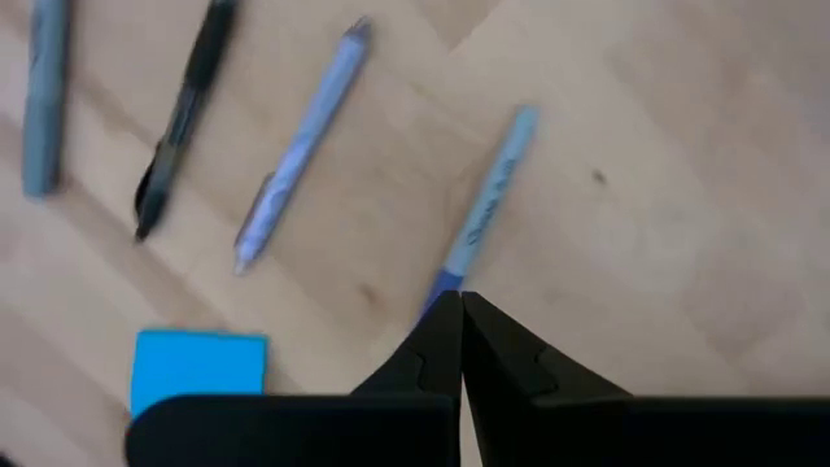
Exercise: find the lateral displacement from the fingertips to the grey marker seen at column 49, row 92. 193mm left
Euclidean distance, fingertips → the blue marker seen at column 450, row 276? 101mm
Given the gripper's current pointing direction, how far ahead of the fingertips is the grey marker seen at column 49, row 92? 121mm
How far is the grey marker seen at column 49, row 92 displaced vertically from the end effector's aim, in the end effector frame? 50mm up
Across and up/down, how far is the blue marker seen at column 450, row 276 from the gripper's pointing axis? 6mm right, then 37mm down
